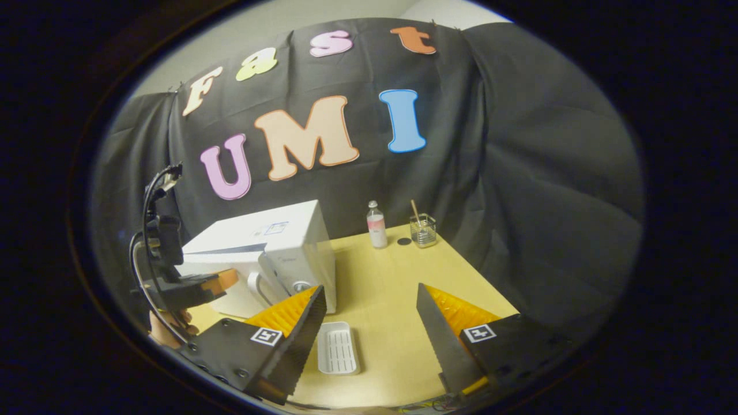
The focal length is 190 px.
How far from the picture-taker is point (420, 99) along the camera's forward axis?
0.590 metres

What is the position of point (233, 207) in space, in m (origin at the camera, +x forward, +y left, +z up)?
(0.674, 0.612, 0.027)

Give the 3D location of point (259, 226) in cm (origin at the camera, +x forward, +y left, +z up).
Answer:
(40.7, 27.7, -3.9)

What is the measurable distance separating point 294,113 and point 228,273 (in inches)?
24.55

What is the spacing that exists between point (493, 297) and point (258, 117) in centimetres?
101.7

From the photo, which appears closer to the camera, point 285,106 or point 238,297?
point 238,297

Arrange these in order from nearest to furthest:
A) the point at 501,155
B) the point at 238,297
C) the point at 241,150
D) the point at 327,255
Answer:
the point at 238,297, the point at 327,255, the point at 241,150, the point at 501,155

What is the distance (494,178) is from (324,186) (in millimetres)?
775

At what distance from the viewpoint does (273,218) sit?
447 millimetres

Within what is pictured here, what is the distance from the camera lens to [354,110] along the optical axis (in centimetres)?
58.4

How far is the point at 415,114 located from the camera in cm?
61.7

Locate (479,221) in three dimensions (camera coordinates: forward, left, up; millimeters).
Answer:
(850, -582, -52)

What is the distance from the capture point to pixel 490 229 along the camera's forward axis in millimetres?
854

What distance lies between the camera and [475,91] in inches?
22.95

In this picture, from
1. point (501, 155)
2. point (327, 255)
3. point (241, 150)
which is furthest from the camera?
point (501, 155)

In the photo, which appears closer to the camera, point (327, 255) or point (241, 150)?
point (327, 255)

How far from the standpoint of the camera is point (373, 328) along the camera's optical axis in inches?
13.47

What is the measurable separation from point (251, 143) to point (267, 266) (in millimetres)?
577

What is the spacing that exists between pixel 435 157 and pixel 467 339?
75.1 centimetres

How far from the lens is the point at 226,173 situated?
612 millimetres

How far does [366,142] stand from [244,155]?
0.502 metres

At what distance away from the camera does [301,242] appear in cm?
30.9
